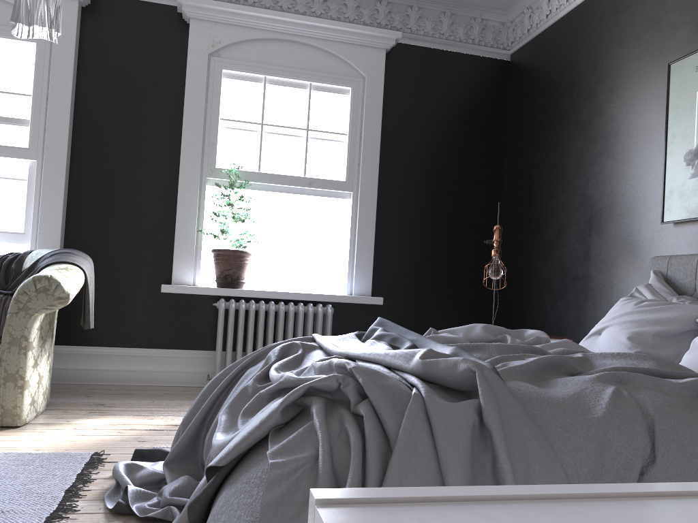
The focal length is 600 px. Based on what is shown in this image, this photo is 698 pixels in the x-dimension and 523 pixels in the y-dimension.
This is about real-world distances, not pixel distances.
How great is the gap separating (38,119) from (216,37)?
170 cm

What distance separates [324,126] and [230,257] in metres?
1.57

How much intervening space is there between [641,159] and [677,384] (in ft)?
8.74

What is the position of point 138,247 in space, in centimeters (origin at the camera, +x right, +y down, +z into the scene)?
(-189, -23, 543)

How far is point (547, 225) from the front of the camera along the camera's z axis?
5.42 m

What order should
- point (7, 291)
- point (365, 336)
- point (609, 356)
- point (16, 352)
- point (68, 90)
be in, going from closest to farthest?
point (609, 356)
point (365, 336)
point (16, 352)
point (7, 291)
point (68, 90)

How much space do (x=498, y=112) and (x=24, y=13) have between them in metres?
4.94

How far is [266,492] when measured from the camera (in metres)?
1.50

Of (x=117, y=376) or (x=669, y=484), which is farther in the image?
(x=117, y=376)

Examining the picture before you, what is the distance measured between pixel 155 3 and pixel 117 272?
247 cm

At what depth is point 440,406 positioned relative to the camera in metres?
1.63

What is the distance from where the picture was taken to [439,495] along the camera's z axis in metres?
0.19

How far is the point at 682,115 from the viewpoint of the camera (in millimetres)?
3880

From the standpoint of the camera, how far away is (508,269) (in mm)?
6058

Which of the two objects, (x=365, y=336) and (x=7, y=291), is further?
(x=7, y=291)

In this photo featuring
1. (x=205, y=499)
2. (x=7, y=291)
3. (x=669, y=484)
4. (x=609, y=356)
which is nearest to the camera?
(x=669, y=484)

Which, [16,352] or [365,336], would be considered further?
[16,352]

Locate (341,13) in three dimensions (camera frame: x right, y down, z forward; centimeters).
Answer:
(-8, -253, 586)

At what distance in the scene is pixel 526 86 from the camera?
595 centimetres

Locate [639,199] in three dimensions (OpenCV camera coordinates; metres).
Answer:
(2.06, -0.52, 4.29)

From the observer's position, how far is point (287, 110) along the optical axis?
5679 mm

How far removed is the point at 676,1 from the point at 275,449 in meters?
4.13

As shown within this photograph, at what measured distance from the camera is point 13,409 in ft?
12.0
